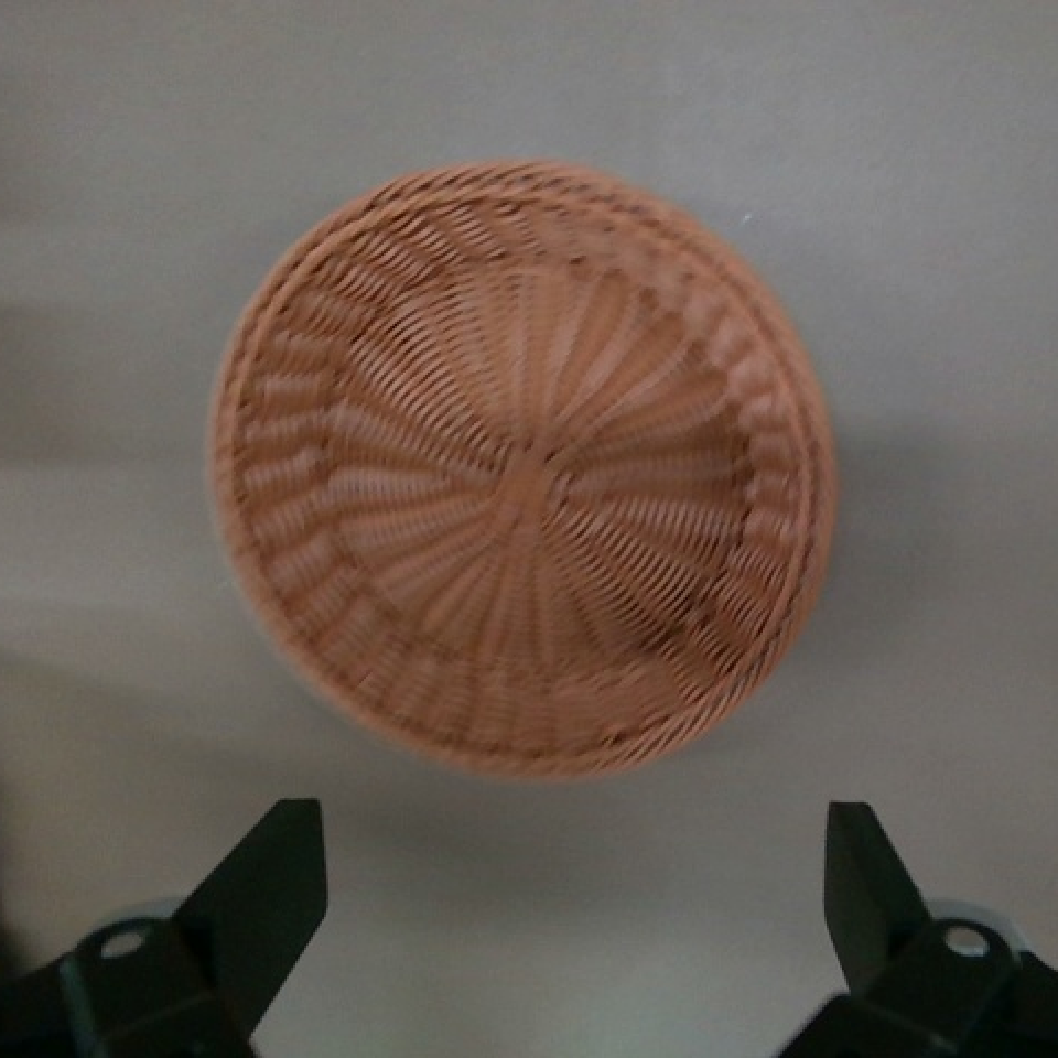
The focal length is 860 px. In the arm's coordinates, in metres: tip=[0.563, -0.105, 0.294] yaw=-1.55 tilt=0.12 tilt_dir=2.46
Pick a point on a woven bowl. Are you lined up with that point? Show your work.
Woven bowl: at (523, 463)
Going straight down, the gripper lands at: (659, 503)
Error right in the picture ≈ -0.070 m
Error up in the picture ≈ 0.020 m
Picture right, in the arm's axes = (cos(yaw), sin(yaw)) = (cos(-1.55), sin(-1.55)) = (0.021, -1.000)
Picture up, in the arm's axes = (-sin(yaw), cos(yaw)) = (1.000, 0.021)
Move = error right × picture right + error up × picture up = -0.070 × (0.021, -1.000) + 0.020 × (1.000, 0.021) = (0.019, 0.070) m
Target = tip + move = (0.563, -0.105) + (0.019, 0.070) = (0.582, -0.035) m
Distance to move = √(0.019² + 0.070²) = 0.073 m
Lined up (within 0.02 m)? 0.073 ≥ 0.02, so no
